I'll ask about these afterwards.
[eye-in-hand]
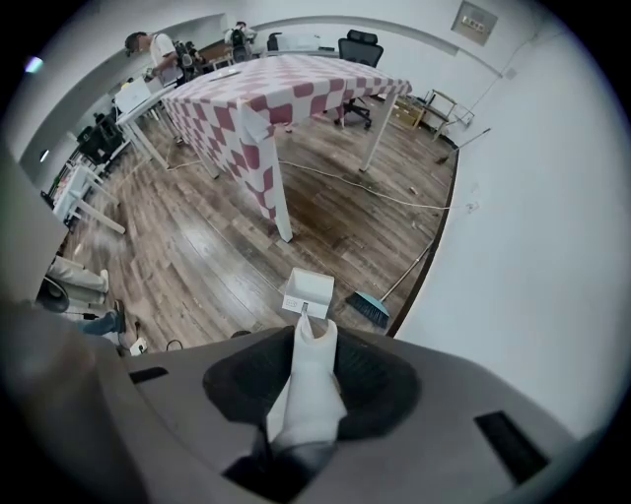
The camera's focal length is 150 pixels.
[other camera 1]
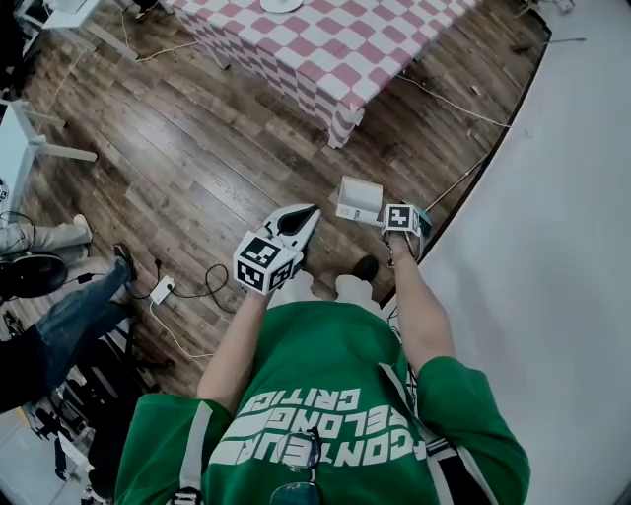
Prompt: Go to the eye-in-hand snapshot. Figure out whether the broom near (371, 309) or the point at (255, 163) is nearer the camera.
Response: the point at (255, 163)

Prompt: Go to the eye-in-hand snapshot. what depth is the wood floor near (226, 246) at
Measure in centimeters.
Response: 87.2 centimeters

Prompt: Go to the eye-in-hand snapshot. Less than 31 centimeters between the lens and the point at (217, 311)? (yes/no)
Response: no

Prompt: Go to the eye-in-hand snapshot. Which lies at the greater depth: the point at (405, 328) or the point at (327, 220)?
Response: the point at (327, 220)

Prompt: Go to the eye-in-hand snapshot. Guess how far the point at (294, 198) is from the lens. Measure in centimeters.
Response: 100.2 centimeters

